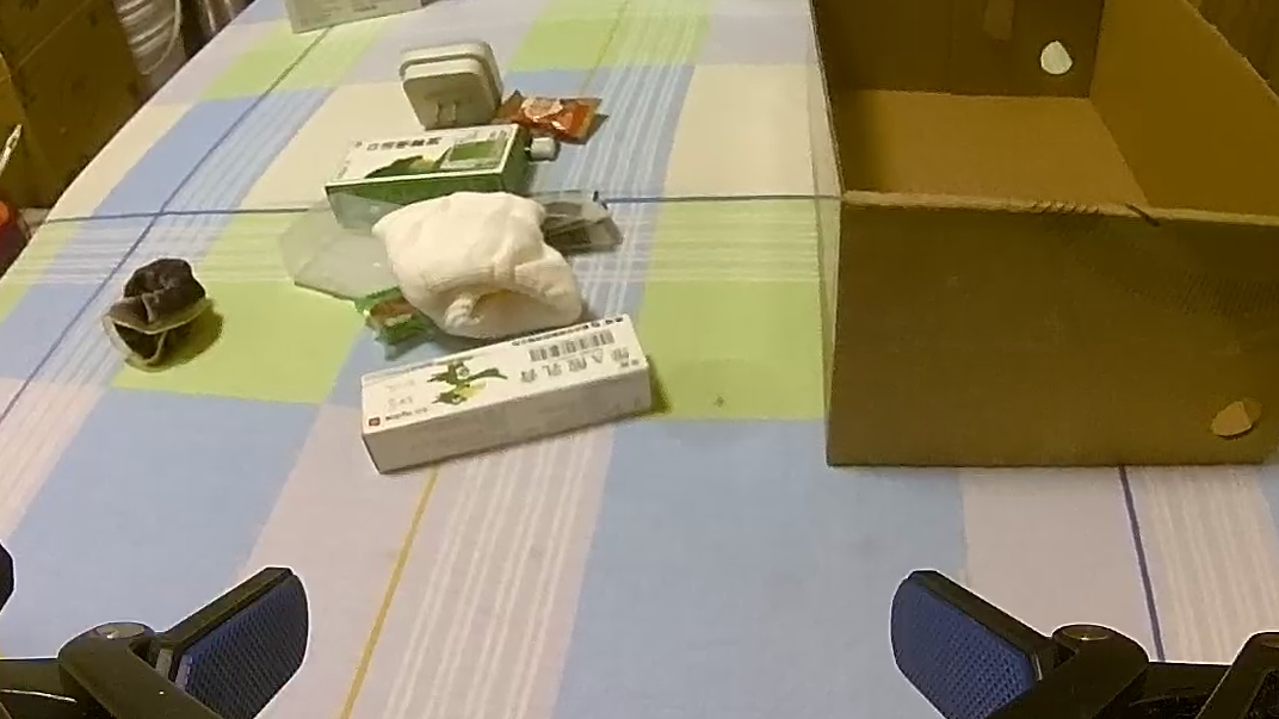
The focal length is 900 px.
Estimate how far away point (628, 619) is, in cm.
31.9
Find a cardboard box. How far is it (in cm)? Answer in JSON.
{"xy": [1089, 246], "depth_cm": 26.3}
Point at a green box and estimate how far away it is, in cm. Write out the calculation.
Position in the image: (426, 165)
Endpoints: (327, 192), (526, 149)
Apparent span = sqrt((526 - 327)**2 + (192 - 149)**2) = 204 px
True span ~ 12.3 cm
Depth = focal length * true span / apparent span = 900 * 12.3 / 204 = 54.3 cm
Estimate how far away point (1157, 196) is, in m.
0.441
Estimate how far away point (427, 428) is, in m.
0.374
